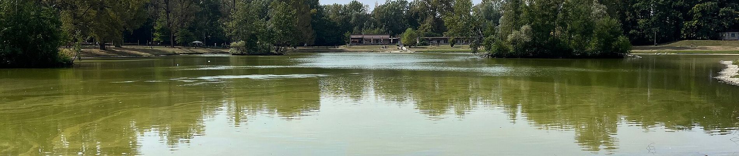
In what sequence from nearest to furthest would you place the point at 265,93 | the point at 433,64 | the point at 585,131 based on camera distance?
the point at 585,131, the point at 265,93, the point at 433,64

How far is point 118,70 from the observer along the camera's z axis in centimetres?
4003

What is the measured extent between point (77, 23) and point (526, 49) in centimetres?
5092

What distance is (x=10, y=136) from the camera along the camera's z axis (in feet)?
42.3

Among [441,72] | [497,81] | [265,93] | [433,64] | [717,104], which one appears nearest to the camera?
[717,104]

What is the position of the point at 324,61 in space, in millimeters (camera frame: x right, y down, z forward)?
(-4747, -1804, 63594)

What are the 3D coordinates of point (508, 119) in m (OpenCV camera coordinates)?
(3.65, 1.10, 15.72)

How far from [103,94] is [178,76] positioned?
39.1ft

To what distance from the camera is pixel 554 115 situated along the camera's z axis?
53.9 feet

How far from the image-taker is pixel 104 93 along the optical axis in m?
23.4

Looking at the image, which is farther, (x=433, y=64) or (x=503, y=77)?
(x=433, y=64)

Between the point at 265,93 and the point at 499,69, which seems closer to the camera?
the point at 265,93

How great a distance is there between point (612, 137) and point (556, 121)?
2503 mm

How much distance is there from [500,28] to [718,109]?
181 feet

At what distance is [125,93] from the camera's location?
23.2 metres

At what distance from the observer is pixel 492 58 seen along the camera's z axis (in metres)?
70.4

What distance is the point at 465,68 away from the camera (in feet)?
149

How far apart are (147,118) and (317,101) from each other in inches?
237

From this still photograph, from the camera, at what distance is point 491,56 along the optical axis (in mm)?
71500

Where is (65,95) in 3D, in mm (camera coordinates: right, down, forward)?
(-11298, 659, 22203)

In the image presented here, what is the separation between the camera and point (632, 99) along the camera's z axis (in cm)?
2069

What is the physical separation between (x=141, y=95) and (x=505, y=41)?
52.8 meters

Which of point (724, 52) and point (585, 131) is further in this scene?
point (724, 52)
